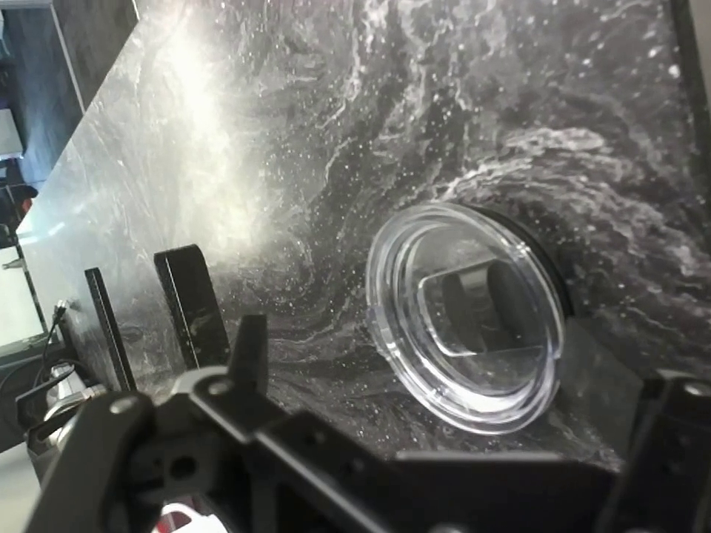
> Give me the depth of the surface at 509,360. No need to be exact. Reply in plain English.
The surface at 509,360 is at a depth of 0.22 meters.
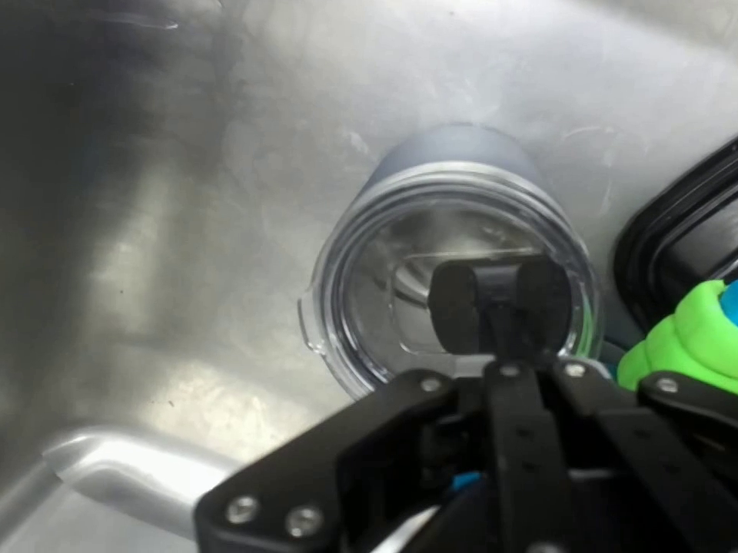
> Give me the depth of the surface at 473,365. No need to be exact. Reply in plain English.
The surface at 473,365 is at a depth of 0.15 meters.
